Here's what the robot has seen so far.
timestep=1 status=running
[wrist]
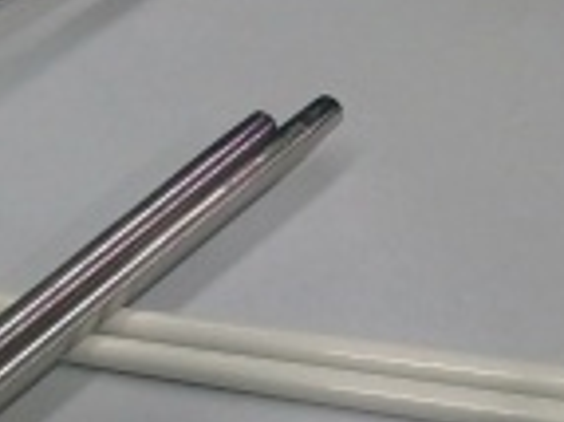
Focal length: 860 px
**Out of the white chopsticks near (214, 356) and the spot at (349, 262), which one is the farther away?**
spot at (349, 262)

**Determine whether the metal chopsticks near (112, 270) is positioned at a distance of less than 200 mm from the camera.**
Yep.

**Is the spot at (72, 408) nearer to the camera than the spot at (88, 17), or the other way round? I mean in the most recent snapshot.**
spot at (72, 408)

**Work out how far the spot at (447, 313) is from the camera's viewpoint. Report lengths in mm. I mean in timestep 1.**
177

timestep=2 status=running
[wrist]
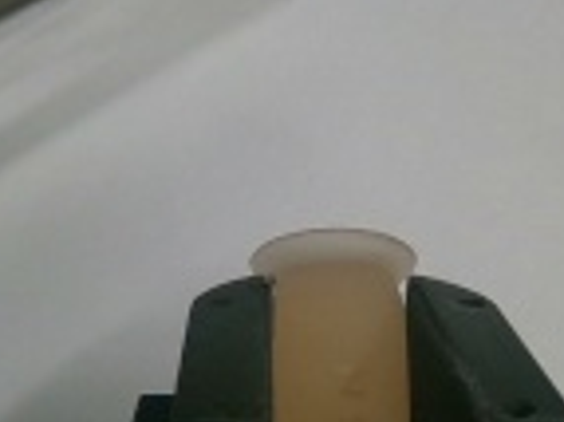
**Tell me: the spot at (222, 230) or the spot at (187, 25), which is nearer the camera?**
spot at (222, 230)

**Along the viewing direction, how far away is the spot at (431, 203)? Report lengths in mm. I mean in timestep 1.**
201

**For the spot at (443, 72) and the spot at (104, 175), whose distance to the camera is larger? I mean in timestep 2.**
spot at (443, 72)

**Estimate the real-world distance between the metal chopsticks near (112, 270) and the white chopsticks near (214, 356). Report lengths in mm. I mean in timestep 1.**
29

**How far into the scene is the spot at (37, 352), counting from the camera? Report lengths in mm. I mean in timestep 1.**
154

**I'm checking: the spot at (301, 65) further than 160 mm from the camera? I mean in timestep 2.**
Yep.

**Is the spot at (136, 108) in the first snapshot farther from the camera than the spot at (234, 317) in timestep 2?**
Yep.

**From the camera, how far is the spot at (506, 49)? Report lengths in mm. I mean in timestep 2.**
224

